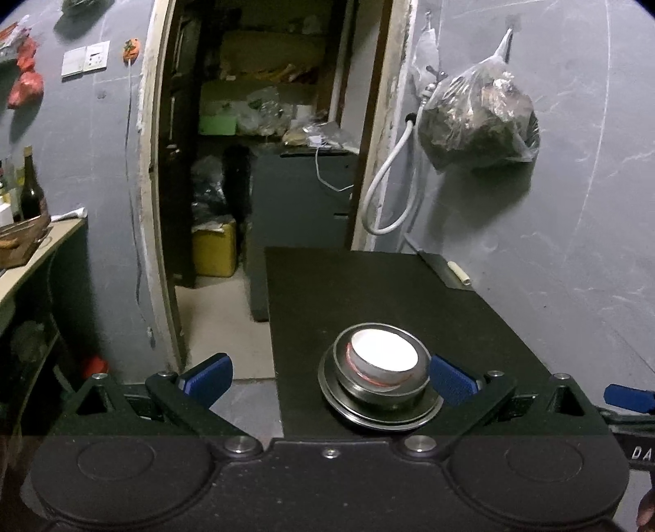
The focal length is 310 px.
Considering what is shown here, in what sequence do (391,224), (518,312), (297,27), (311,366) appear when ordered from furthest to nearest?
(297,27) → (391,224) → (518,312) → (311,366)

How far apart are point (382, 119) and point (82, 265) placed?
1135mm

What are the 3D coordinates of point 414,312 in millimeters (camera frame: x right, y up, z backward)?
(161, -62, -578)

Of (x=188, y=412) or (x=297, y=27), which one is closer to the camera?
(x=188, y=412)

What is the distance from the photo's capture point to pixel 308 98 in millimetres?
1881

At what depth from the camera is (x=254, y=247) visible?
137.8cm

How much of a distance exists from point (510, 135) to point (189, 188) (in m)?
1.652

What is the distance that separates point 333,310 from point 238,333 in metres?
1.121

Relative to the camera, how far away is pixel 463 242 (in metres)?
0.742

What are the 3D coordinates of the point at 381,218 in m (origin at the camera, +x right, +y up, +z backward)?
(0.171, 0.211, -1.031)

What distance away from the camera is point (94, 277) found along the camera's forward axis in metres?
0.846

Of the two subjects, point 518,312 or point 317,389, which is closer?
point 317,389

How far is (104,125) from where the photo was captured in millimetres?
629

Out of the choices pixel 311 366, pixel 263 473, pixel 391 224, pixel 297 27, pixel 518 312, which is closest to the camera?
pixel 263 473

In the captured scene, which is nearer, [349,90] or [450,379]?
[450,379]

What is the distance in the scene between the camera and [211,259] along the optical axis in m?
1.830

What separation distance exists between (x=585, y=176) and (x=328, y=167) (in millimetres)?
1062

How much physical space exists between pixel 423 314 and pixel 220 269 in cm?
159.3

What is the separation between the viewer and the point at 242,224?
182.7 cm

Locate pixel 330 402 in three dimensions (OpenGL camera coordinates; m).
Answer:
(-0.001, -0.141, -0.332)

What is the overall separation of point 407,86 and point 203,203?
1339 millimetres

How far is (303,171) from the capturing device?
4.153 ft

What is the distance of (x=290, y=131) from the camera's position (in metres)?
1.417
